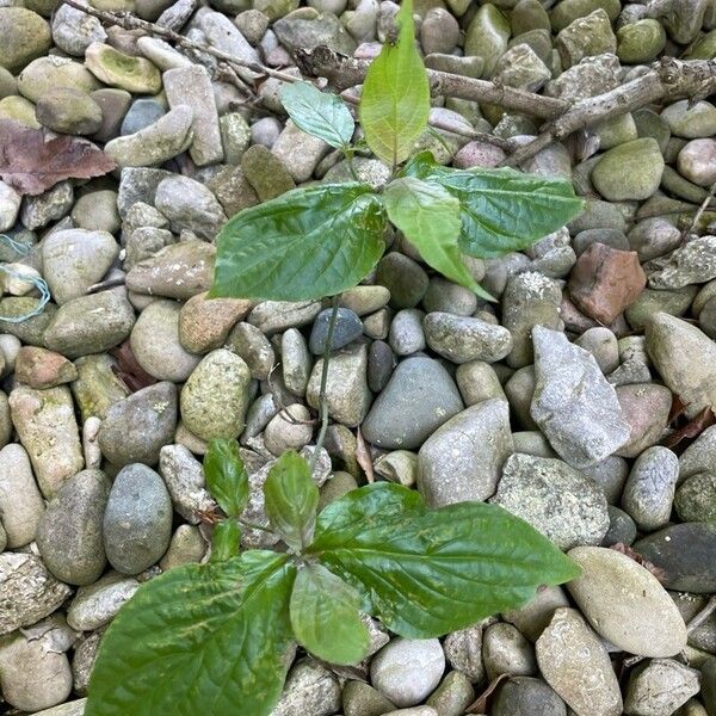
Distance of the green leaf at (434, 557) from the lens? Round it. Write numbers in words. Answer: fourteen inches
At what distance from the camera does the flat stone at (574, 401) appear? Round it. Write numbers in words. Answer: nineteen inches
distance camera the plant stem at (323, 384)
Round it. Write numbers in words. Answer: seventeen inches
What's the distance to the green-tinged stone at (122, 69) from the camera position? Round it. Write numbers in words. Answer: twenty-three inches
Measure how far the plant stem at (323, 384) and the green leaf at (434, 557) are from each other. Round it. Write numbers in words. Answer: four inches
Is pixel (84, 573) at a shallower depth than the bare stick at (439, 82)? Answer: yes
